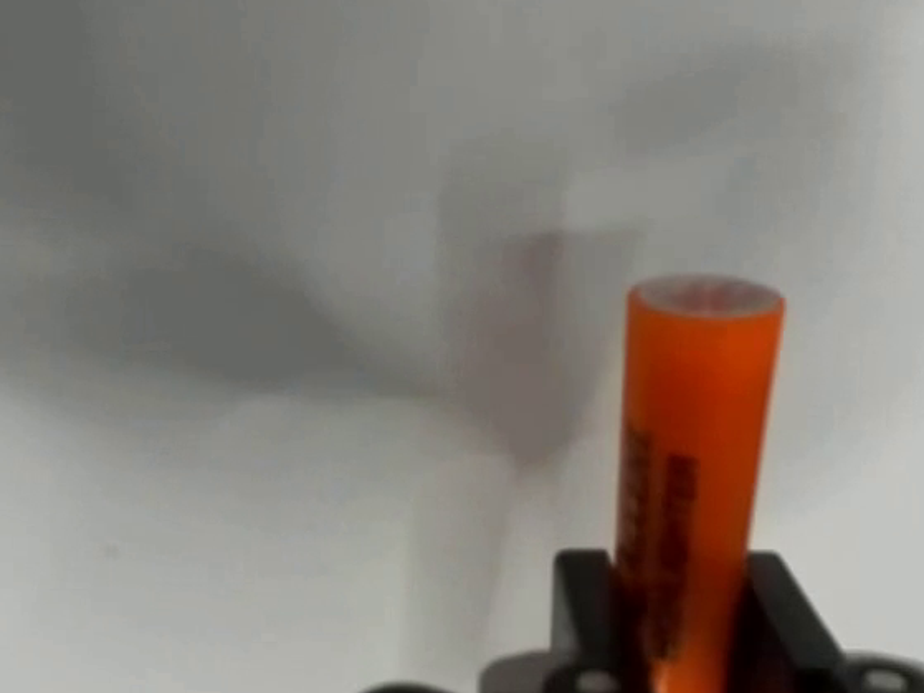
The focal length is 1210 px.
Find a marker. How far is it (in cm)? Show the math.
Location: (701, 429)
Edge pixels: (619, 513), (749, 531)
Apparent span = √((749 - 619)² + (531 - 513)²) = 131 px
Real span ≈ 1.6 cm
Depth = focal length · real span / apparent span = 1210 · 1.6 / 131 = 14.8 cm
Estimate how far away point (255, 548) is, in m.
0.205
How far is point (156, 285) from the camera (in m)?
0.172
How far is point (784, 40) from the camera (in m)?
0.169
